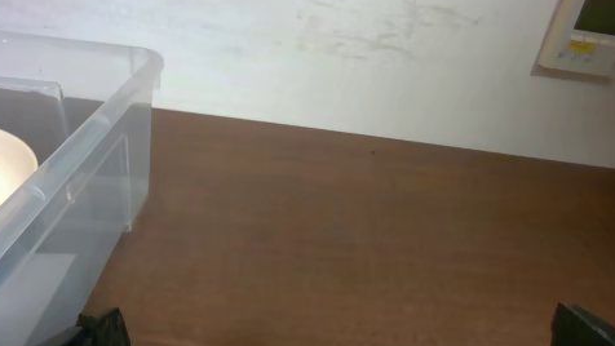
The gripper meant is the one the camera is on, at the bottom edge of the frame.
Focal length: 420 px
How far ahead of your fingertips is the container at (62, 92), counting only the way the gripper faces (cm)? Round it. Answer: 30 cm
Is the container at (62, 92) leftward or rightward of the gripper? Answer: Left
